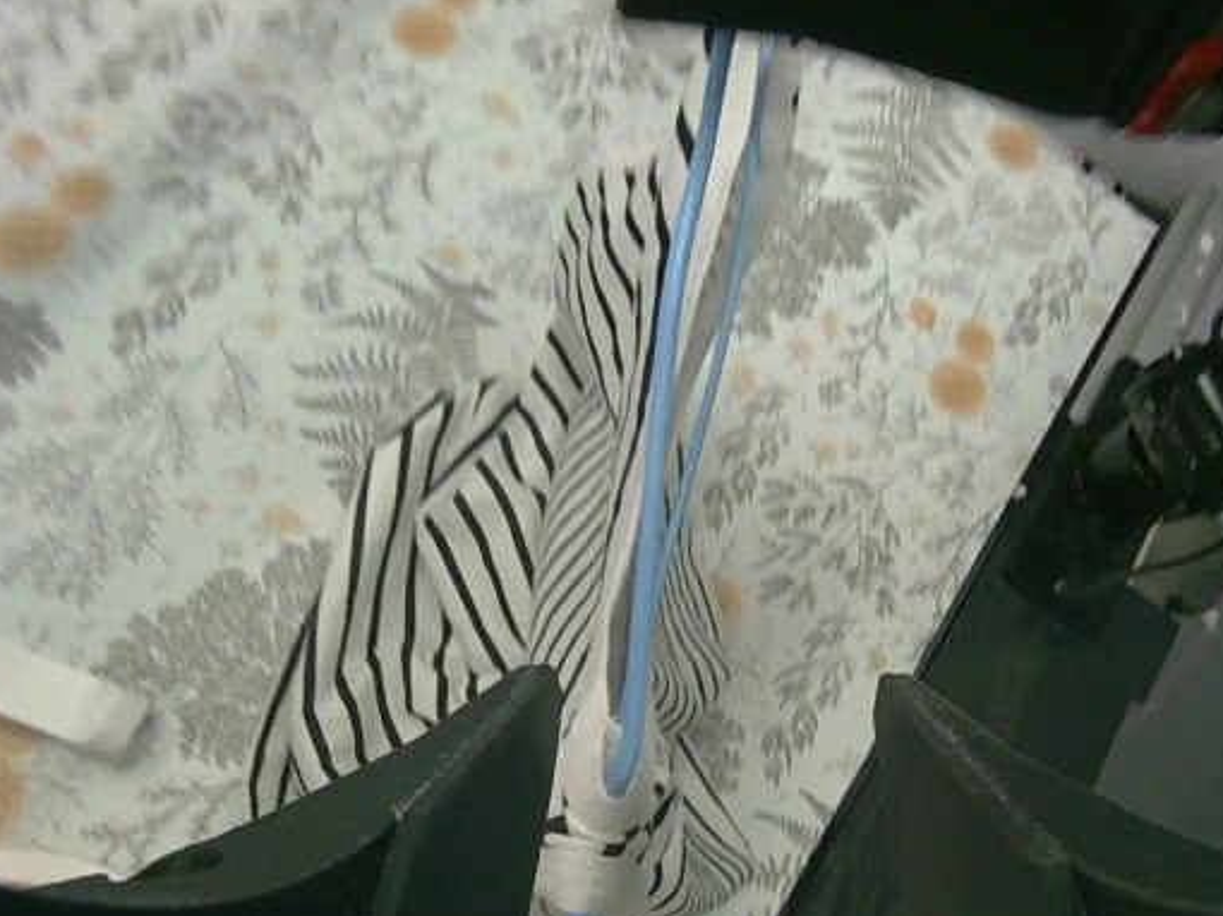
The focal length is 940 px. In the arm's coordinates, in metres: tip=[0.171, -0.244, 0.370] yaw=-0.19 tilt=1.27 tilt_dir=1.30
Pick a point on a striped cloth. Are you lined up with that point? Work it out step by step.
Striped cloth: pixel (483, 559)
Going straight down, the gripper lands at: (542, 867)
Error right in the image ≈ -0.042 m
Error up in the image ≈ 0.147 m
Image right, in the arm's axes = (cos(yaw), sin(yaw)) = (cos(-0.19), sin(-0.19)) = (0.982, -0.189)
Image up, in the arm's axes = (-sin(yaw), cos(yaw)) = (0.189, 0.982)
Move = error right * image right + error up * image up = -0.042 * (0.982, -0.189) + 0.147 * (0.189, 0.982) = (-0.013, 0.152) m
Goal = tip + move = (0.171, -0.244) + (-0.013, 0.152) = (0.158, -0.092) m
Length of the move = sqrt((-0.013)^2 + 0.152^2) = 0.153 m
Lined up (within 0.02 m)? 0.153 >= 0.02, so no
